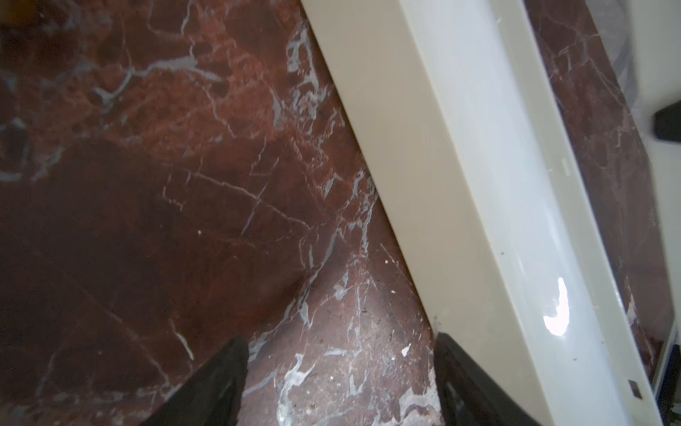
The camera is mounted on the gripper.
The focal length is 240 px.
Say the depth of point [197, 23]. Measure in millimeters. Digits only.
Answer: 124
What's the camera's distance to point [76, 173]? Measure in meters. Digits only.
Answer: 0.101
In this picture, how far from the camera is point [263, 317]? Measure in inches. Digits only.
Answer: 4.9
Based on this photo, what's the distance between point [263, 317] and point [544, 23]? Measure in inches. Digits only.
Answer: 15.2
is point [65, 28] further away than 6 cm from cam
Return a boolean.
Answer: True
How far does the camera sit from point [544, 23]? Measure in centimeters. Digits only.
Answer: 26.3
